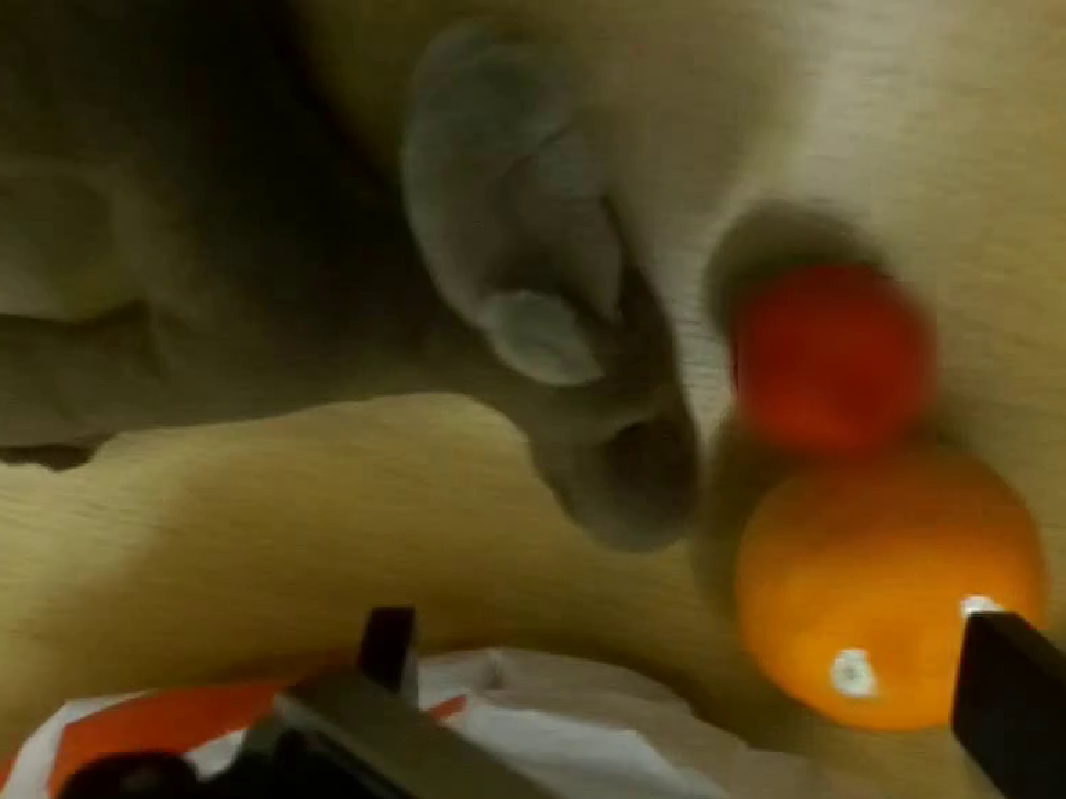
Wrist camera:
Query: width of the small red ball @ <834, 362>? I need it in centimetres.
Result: 4.4 cm
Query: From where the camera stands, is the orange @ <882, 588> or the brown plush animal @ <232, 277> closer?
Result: The closer one is the brown plush animal.
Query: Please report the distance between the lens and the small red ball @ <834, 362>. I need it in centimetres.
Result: The depth is 21.9 cm.
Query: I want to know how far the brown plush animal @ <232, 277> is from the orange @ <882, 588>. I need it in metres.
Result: Close to 0.159 m.
